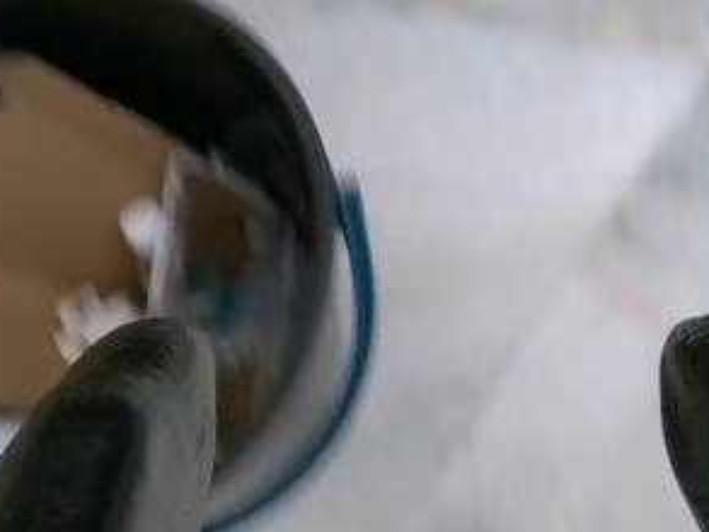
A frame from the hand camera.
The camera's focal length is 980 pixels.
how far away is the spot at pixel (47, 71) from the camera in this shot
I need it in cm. Depth: 51.4 centimeters.
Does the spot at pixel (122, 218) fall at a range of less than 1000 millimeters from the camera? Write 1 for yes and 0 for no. 1
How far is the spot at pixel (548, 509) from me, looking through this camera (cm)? Estimated at 65.0 centimeters.
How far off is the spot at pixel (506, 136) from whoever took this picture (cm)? About 71.7 centimeters from the camera.
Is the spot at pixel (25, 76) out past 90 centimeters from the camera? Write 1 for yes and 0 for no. 0
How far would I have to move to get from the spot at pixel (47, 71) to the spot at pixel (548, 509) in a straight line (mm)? About 419 millimeters.
